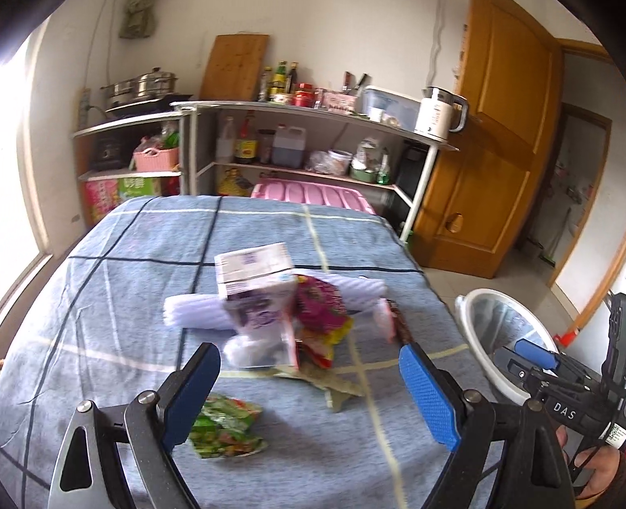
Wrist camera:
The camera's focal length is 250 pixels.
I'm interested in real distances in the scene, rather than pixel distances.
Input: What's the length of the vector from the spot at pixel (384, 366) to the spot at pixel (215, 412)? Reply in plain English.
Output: The estimated distance from the spot at pixel (215, 412) to the spot at pixel (384, 366) is 166 millimeters.
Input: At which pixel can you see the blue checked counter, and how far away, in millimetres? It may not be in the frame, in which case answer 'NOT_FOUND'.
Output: (112, 316), 199 millimeters
